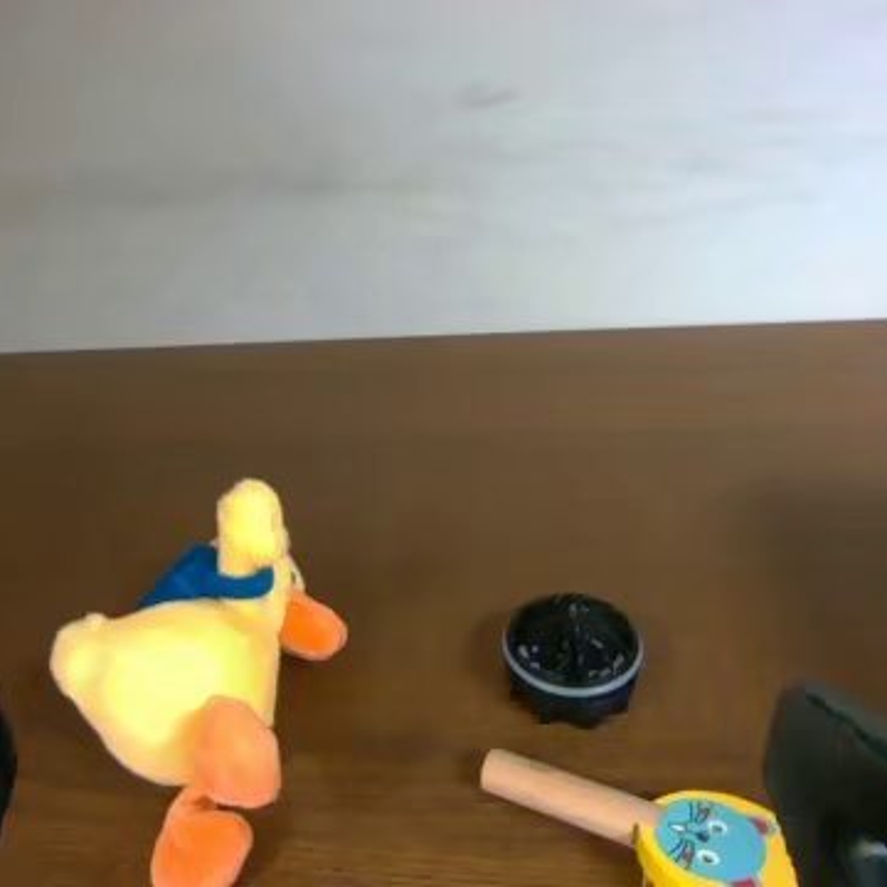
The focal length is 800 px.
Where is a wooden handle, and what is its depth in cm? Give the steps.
Pixel: (580, 801)
Endpoints: (484, 769), (651, 828)
Apparent span = √((651 - 484)² + (828 - 769)²) = 177 px
Physical span ≈ 5.7 cm
Distance from the camera = focal length · physical span / apparent span = 800 · 5.7 / 177 = 25.8 cm
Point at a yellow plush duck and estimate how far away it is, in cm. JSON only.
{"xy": [163, 673], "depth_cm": 26.7}
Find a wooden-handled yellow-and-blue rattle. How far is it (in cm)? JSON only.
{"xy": [705, 838], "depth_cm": 23.8}
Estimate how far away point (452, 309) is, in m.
0.619
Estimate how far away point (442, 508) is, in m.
0.432
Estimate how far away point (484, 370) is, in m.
0.571
